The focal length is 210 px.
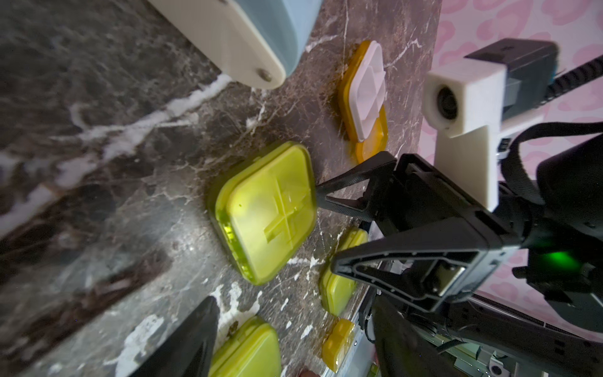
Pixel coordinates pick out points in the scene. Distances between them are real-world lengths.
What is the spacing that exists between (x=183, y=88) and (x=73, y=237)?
0.066 m

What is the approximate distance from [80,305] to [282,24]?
0.389 ft

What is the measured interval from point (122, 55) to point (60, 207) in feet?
0.172

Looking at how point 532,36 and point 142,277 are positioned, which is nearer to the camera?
point 142,277

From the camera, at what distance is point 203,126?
0.101 meters

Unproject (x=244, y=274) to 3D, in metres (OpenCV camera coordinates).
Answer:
(-0.029, 0.046, 0.122)

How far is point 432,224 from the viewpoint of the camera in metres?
0.127

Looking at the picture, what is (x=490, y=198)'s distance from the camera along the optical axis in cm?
13.3

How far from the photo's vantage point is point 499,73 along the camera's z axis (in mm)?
97

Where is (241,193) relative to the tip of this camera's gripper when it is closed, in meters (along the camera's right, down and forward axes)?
(-0.026, -0.048, 0.008)

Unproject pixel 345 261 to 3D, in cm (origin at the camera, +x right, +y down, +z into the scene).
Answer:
(3.2, 4.4, 13.4)

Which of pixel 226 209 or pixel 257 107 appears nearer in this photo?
pixel 226 209

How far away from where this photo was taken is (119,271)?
3.42 inches

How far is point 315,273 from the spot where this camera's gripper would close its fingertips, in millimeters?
144

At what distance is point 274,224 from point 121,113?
3.33 inches

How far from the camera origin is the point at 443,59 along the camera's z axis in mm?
508

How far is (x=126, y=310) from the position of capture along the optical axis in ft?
0.301

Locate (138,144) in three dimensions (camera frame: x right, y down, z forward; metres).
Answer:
(-0.061, -0.016, 0.082)

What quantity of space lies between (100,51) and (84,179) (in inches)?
1.60

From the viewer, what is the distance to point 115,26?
0.070 m

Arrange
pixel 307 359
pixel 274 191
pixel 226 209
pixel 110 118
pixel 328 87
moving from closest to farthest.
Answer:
pixel 110 118, pixel 226 209, pixel 274 191, pixel 328 87, pixel 307 359

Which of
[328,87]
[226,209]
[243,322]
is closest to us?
[226,209]

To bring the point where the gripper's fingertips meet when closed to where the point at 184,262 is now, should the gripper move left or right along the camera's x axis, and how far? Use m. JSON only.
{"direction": "left", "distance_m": 0.057}

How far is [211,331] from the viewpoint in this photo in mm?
85

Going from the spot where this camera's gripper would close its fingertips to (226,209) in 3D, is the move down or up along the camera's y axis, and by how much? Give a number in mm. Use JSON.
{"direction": "up", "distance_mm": 41}

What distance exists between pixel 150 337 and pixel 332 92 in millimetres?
195

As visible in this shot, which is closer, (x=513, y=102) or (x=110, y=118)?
(x=110, y=118)
